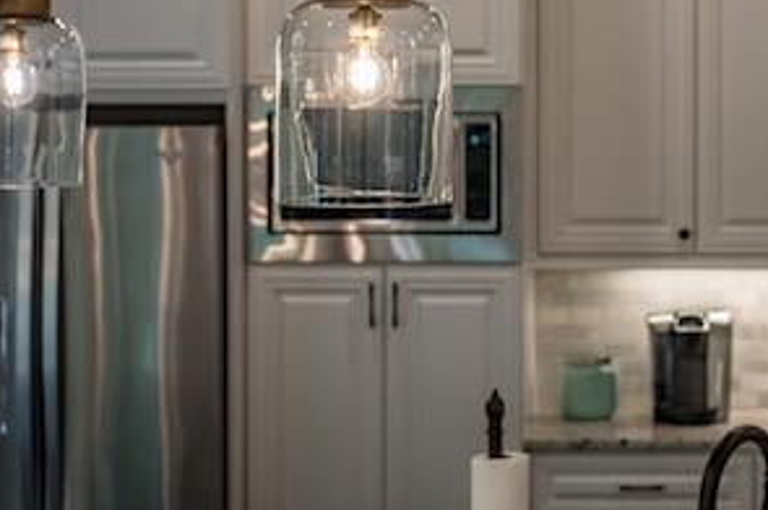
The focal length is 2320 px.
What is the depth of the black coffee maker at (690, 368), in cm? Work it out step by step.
Opposite edges: (690, 311), (690, 426)
True size ~ 28.7 cm
Size in pixels = 426 - 311 = 115 px
Distance from the camera = focal length * true size / size in pixels = 2320 * 28.7 / 115 = 579.0 cm
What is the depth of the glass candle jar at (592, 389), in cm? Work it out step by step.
Opposite edges: (588, 357), (588, 423)
True size ~ 16.6 cm
Size in pixels = 423 - 357 = 66 px
Distance from the camera = focal length * true size / size in pixels = 2320 * 16.6 / 66 = 583.5 cm
